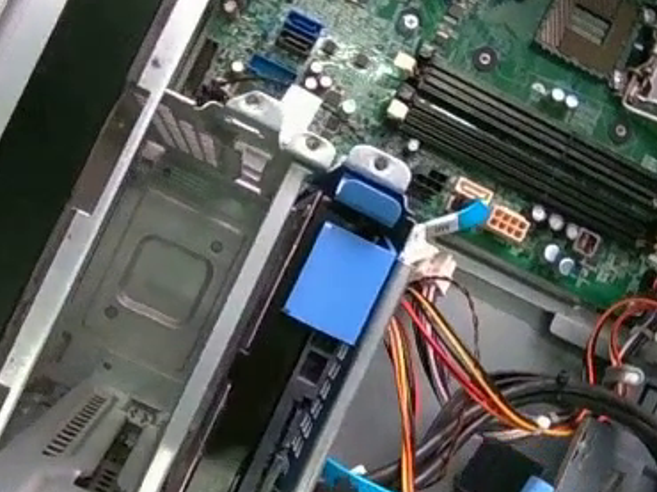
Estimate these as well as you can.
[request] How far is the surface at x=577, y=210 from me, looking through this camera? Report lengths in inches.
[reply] 13.0 inches
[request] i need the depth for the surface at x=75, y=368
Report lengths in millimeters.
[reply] 319 millimeters
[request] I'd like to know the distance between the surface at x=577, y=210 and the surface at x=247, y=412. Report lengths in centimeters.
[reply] 21.1 centimeters
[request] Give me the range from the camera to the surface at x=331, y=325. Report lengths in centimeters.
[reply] 17.9 centimeters
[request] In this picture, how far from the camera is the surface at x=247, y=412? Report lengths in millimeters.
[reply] 181 millimeters
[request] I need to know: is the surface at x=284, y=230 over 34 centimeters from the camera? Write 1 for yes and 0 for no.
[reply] 0
